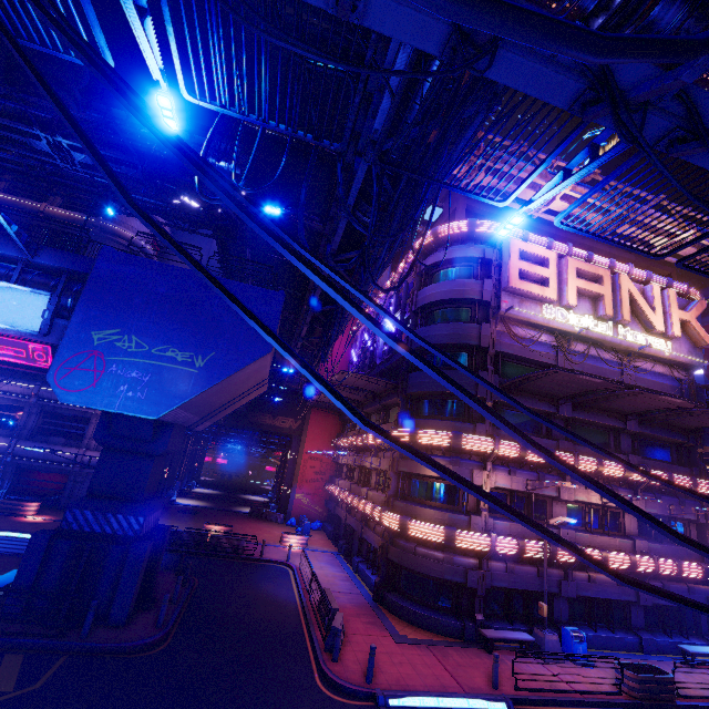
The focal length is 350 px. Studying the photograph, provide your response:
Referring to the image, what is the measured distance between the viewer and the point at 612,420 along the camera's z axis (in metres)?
22.0

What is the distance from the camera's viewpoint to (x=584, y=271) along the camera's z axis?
881 inches

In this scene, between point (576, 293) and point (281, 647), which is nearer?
point (281, 647)

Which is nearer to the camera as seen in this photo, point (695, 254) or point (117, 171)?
point (695, 254)

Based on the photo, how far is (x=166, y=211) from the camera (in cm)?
2825

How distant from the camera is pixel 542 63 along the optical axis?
4.56 m

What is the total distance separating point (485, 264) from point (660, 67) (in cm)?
2009

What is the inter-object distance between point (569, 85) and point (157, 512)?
65.2 ft

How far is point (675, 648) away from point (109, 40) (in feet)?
324

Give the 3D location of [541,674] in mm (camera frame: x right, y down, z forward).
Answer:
(7088, 12136, 13461)

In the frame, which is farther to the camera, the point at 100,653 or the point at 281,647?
the point at 281,647

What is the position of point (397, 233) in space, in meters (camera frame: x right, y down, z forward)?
(0.79, -2.24, 6.54)

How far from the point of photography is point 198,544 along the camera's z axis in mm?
23641

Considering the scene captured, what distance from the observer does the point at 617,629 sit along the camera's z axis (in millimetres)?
19094

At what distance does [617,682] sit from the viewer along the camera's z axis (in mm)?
14469

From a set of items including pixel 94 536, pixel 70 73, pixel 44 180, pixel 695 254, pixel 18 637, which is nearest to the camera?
pixel 695 254

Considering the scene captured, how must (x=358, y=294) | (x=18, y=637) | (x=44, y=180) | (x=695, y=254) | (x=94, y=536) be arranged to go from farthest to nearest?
(x=44, y=180)
(x=94, y=536)
(x=18, y=637)
(x=695, y=254)
(x=358, y=294)

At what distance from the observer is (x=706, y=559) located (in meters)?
20.9

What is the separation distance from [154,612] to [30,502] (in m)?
18.7

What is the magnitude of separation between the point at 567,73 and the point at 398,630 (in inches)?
798

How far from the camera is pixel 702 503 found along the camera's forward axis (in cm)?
2189

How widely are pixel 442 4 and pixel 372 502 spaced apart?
25.1 metres

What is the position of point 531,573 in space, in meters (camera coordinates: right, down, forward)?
(9.07, 11.23, 18.20)
